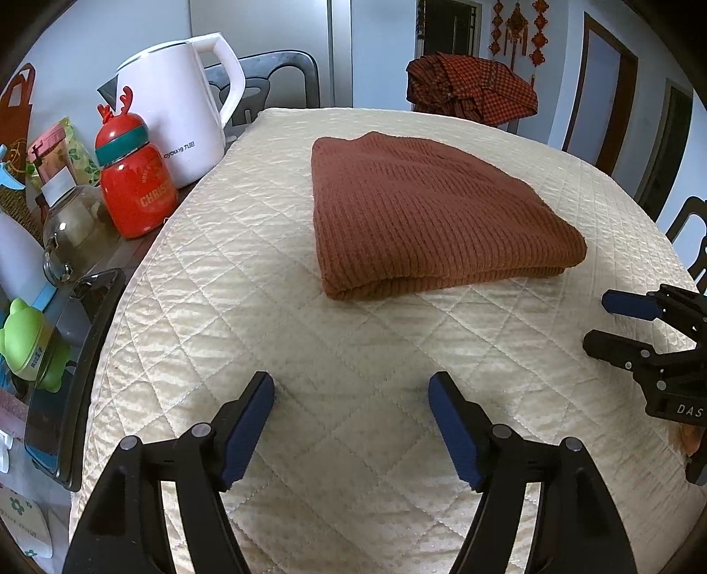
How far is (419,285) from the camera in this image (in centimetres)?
15.0

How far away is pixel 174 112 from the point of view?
214mm

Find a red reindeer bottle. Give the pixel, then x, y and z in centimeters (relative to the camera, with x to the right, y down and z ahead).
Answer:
(132,186), at (-20.5, -10.9, 17.8)

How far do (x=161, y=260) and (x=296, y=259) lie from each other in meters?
0.116

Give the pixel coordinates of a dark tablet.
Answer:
[71, 375]

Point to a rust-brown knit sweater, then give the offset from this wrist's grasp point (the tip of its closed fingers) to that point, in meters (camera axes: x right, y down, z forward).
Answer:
(423,212), offset (0.042, -0.085, 0.013)

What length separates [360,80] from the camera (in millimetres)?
1445

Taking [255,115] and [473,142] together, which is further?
[255,115]

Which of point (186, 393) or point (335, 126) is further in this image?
point (335, 126)

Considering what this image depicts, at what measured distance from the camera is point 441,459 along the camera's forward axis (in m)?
0.096

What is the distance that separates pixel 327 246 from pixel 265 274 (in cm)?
5.0

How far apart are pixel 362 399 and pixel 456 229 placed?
100mm

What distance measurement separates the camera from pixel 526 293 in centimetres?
15.3

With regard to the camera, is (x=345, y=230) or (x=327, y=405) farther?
(x=345, y=230)

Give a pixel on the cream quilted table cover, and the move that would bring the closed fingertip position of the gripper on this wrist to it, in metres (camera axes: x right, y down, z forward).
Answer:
(353, 353), offset (0.002, -0.010, -0.001)

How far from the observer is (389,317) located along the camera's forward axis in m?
0.143

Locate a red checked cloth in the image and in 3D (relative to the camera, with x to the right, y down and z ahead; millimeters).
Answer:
(473, 88), at (424, -733, 650)

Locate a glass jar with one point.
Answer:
(71,230)

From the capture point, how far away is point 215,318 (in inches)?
5.62

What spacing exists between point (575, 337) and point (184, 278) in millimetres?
264

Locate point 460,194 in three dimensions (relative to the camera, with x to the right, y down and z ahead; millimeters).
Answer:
(74, -72, 163)

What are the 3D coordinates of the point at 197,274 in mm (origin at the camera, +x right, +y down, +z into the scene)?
(-105, -19, 166)

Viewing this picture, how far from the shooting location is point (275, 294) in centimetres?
15.4
